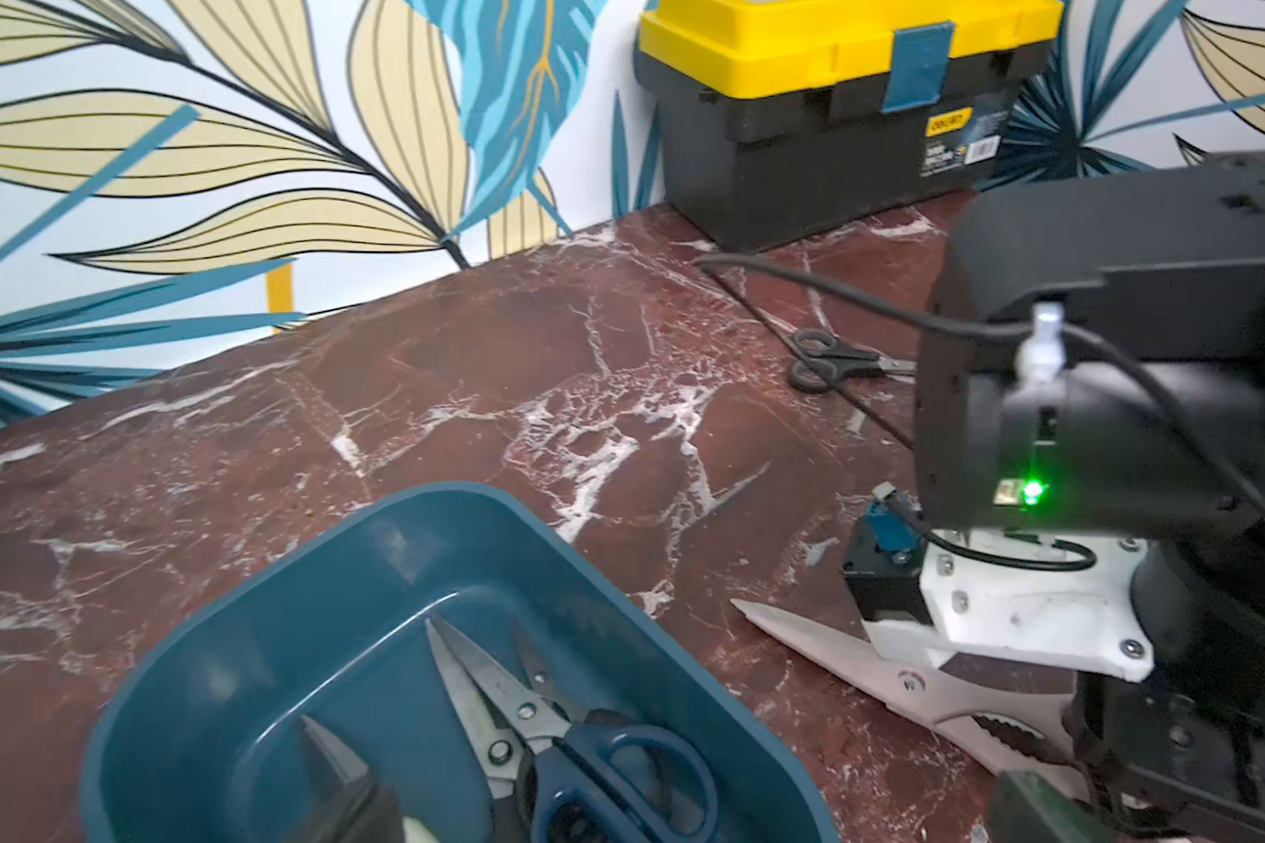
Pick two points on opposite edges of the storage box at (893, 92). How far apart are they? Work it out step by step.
Actual size ≈ 34.4 cm
Opposite edges: (659, 119), (1025, 77)
Apparent size = √((1025 − 659)² + (119 − 77)²) = 368 px
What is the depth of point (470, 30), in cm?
49.9
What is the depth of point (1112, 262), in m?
0.109
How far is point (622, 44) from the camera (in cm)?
58.2
